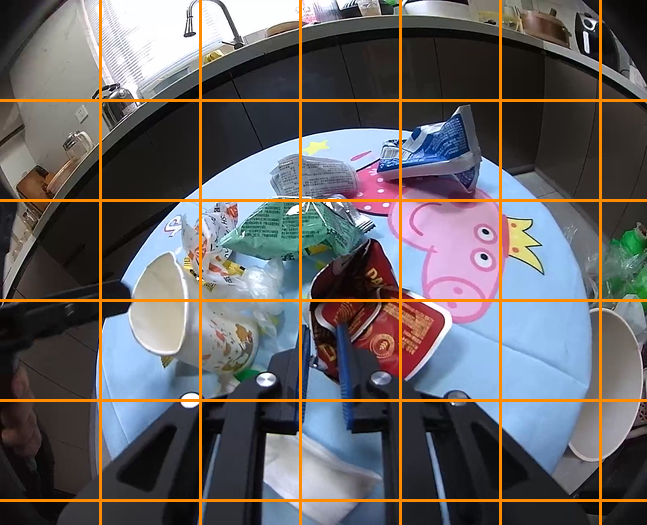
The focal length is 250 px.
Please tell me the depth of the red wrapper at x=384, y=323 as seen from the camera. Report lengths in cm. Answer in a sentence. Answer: From where the picture was taken, the red wrapper at x=384, y=323 is about 13.8 cm away.
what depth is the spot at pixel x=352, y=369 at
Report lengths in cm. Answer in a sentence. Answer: The camera sees the spot at pixel x=352, y=369 at a depth of 8.6 cm.
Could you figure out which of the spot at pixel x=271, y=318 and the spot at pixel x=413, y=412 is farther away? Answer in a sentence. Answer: Between the spot at pixel x=271, y=318 and the spot at pixel x=413, y=412, the greater distance from the camera belongs to the spot at pixel x=271, y=318.
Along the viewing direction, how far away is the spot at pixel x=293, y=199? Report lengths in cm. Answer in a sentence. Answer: Along the camera's viewing axis, the spot at pixel x=293, y=199 is 17.8 cm out.
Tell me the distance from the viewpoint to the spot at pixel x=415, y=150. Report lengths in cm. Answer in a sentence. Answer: The spot at pixel x=415, y=150 appears at a camera distance of 22.4 cm.
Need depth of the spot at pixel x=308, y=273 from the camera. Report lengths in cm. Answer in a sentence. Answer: Judging by eye, the spot at pixel x=308, y=273 is 20.4 cm from the camera.
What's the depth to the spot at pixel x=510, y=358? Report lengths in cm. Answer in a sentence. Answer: Judging by eye, the spot at pixel x=510, y=358 is 11.6 cm from the camera.
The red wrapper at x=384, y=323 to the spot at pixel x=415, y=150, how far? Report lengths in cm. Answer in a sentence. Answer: The estimated distance from the spot at pixel x=415, y=150 to the red wrapper at x=384, y=323 is 18.6 cm.
